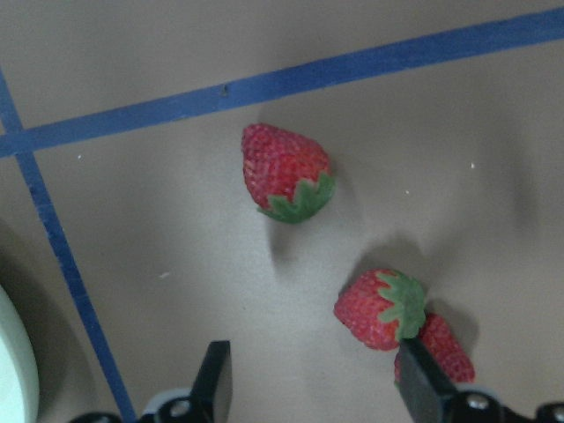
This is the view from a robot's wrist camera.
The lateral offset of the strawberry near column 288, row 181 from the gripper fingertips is 1.0 cm left.
